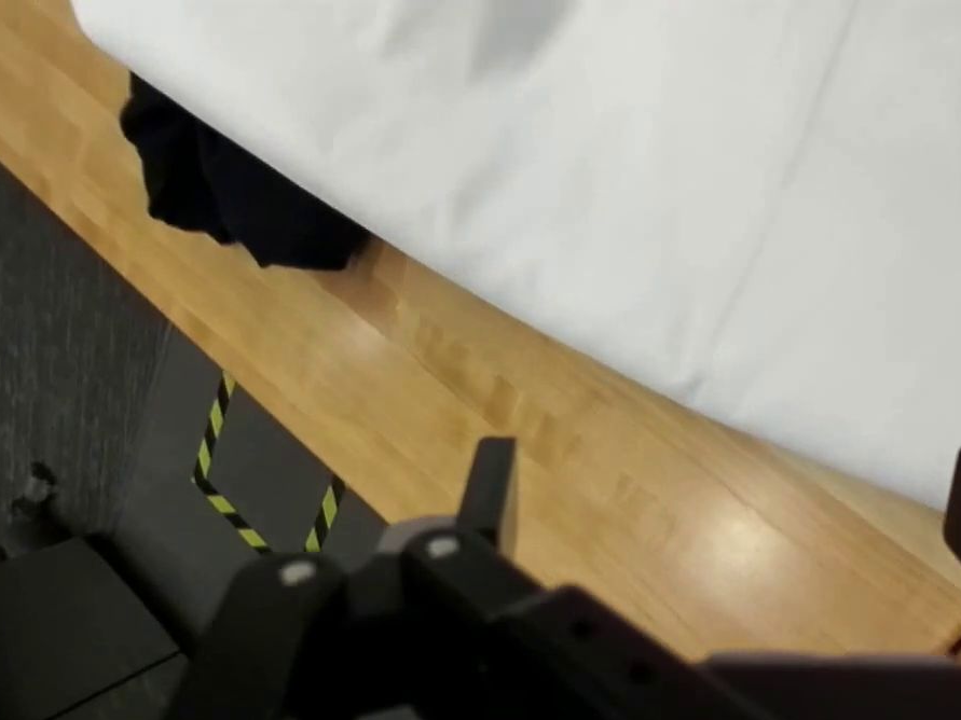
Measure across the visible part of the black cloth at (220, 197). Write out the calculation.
Real span ≈ 13.0 cm
Edge pixels: (123, 132), (327, 269)
Span in the image = √((327 - 123)² + (269 - 132)²) = 246 px
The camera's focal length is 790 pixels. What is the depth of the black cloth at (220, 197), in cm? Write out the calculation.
Distance from the camera = focal length × real span / span in the image = 790 × 13.0 / 246 = 41.7 cm
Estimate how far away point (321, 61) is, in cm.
34.0
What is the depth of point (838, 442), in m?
0.304
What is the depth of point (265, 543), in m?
1.877
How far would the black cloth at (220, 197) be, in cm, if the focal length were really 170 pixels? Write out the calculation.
Distance from the camera = focal length × real span / span in the image = 170 × 13.0 / 246 = 9.0 cm
